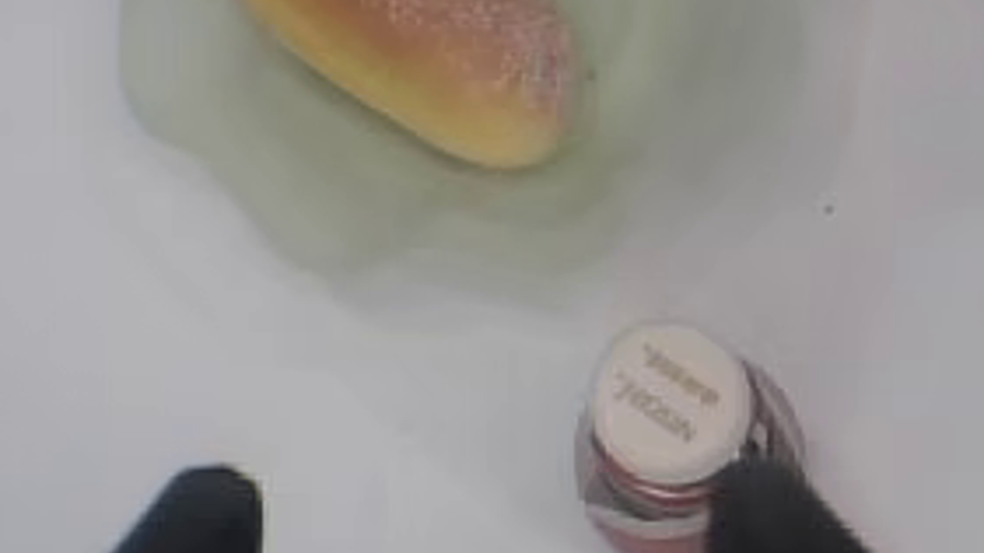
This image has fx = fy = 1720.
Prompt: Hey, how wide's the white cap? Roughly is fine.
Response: 0.03 m

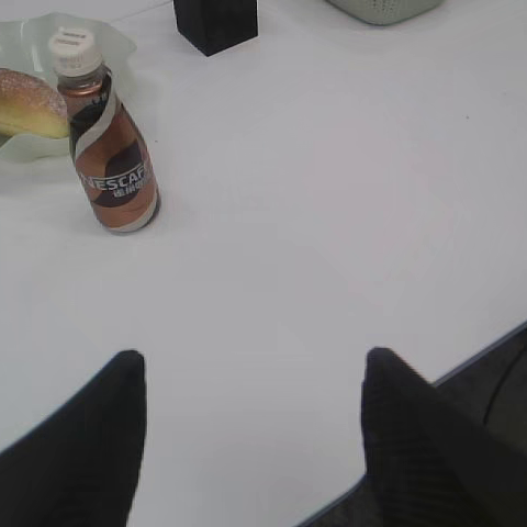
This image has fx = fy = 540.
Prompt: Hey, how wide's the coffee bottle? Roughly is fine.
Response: 0.05 m

